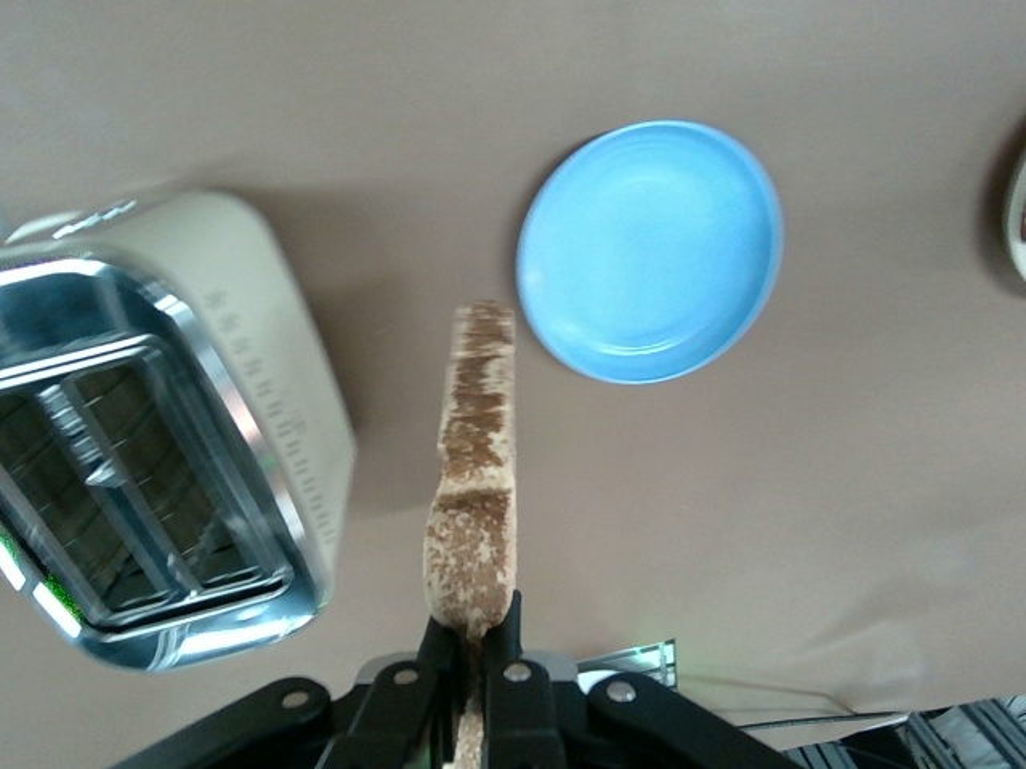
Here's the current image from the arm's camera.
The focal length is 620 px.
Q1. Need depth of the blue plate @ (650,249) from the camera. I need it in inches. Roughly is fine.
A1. 19 in

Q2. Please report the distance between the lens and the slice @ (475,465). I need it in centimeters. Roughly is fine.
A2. 14 cm

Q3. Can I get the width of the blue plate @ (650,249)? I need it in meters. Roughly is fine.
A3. 0.20 m

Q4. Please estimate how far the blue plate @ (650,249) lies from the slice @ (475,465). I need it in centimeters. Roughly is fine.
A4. 37 cm

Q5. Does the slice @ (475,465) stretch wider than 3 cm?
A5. no

